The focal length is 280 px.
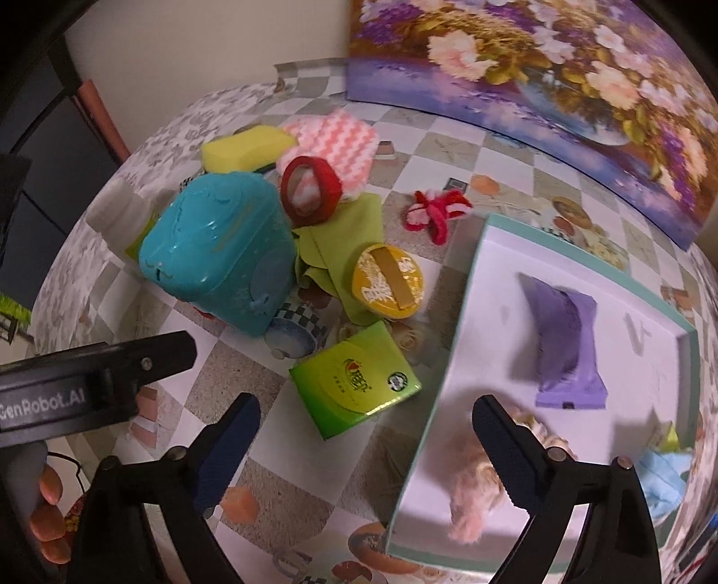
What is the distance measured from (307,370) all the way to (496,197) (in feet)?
0.740

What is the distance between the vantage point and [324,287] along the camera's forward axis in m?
0.194

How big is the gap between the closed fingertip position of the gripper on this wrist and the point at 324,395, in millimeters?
31

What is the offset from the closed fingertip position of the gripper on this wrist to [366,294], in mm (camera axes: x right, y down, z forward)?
(0, -49, 39)

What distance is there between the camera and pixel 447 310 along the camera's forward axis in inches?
7.32

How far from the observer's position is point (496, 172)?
0.237 meters

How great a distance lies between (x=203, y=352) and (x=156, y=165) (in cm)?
39.0

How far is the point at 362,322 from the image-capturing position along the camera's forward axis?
186 mm

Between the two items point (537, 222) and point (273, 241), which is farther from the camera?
point (537, 222)

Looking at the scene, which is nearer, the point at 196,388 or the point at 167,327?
the point at 196,388

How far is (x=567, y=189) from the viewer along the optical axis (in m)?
0.227

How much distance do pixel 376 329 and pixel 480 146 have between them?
0.262 m

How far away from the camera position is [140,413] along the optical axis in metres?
0.169

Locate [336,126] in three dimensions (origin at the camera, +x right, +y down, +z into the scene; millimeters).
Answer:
(-29, -196, 235)

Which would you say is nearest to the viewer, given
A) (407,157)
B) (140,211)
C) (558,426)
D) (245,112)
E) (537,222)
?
(558,426)

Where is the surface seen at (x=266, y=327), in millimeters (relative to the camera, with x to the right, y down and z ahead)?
(-69, 8, 187)

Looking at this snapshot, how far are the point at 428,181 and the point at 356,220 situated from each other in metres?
0.089

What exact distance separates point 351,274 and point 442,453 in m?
0.133

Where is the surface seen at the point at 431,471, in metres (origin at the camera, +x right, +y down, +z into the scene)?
(0.041, 0.095, 0.144)

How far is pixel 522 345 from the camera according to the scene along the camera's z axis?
6.63 inches

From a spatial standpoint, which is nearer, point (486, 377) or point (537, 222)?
point (486, 377)

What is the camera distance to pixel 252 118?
32.9 centimetres

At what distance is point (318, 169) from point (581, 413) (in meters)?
0.271

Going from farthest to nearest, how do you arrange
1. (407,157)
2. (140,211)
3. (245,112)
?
1. (245,112)
2. (407,157)
3. (140,211)

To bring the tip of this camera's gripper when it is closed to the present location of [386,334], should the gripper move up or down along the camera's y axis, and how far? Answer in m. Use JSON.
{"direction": "up", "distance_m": 0.025}

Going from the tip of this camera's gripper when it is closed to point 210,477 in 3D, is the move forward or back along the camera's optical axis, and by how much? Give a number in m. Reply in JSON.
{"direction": "back", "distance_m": 0.067}

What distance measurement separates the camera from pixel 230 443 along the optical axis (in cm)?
7.9
